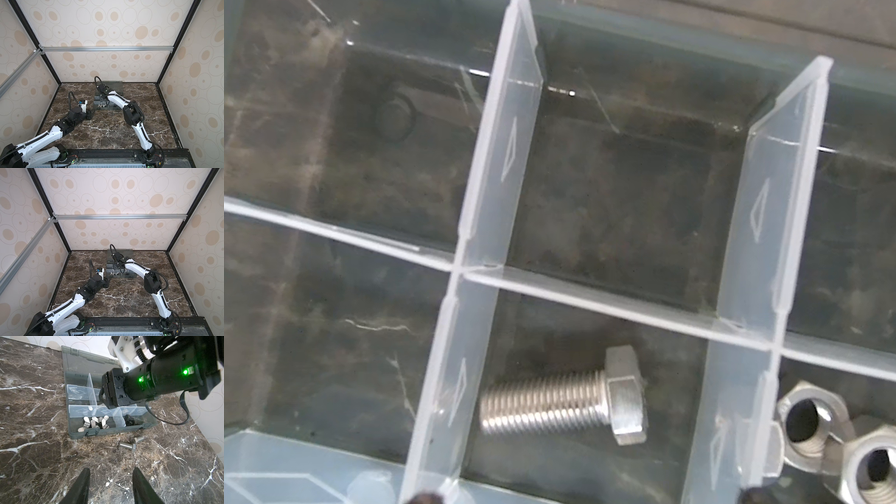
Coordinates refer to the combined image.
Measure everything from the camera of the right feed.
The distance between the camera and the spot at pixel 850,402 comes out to 15.9 centimeters.
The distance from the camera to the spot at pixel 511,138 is 13.5 centimeters.
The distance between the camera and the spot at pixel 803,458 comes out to 14.6 centimeters.
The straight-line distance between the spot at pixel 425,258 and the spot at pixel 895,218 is 15.1 centimeters.
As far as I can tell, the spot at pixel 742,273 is 13.9 centimeters from the camera.
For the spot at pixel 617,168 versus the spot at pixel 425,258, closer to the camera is the spot at pixel 425,258.
